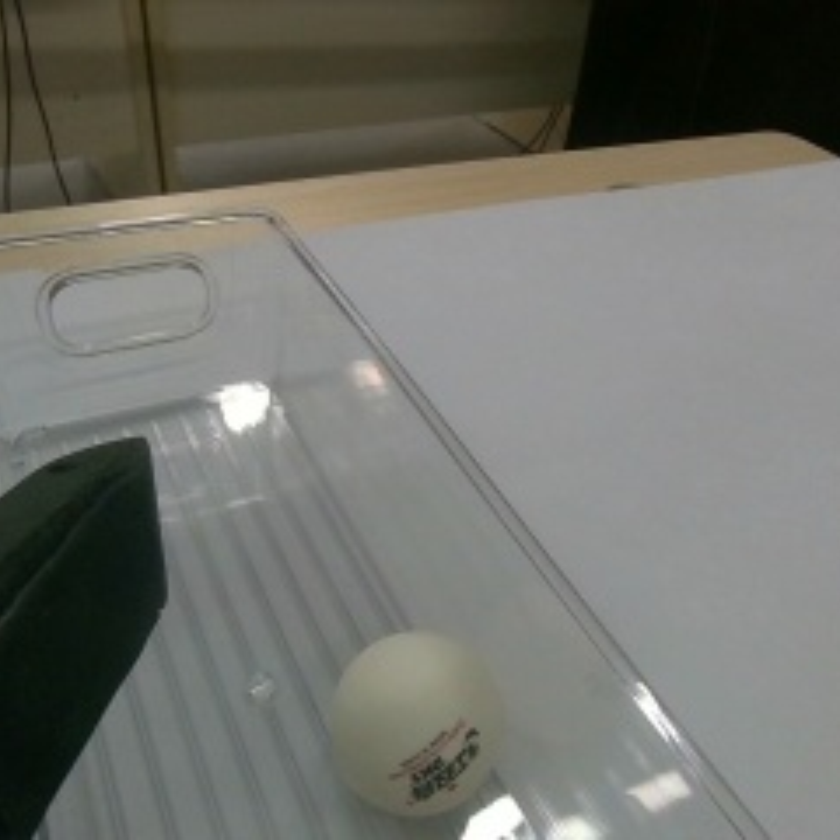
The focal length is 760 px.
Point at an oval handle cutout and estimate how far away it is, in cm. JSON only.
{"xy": [127, 302], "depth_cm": 25.1}
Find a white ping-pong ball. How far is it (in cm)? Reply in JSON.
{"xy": [418, 722], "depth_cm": 16.2}
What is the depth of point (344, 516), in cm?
25.5
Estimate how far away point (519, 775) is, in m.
0.197
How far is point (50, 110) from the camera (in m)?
1.300
